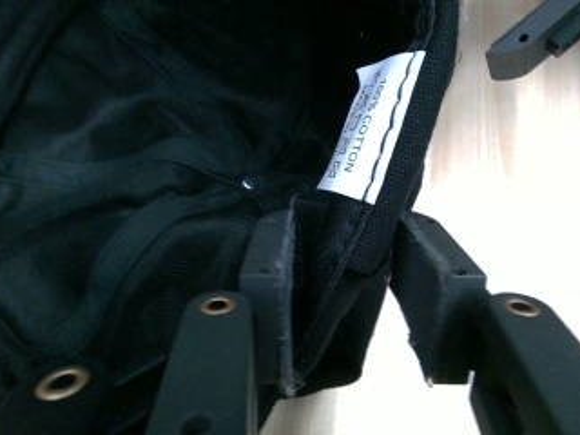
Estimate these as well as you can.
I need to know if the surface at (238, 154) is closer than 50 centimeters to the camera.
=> Yes
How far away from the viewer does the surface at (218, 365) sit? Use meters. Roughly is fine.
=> 0.06 meters
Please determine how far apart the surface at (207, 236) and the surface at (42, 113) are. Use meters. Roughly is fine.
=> 0.10 meters
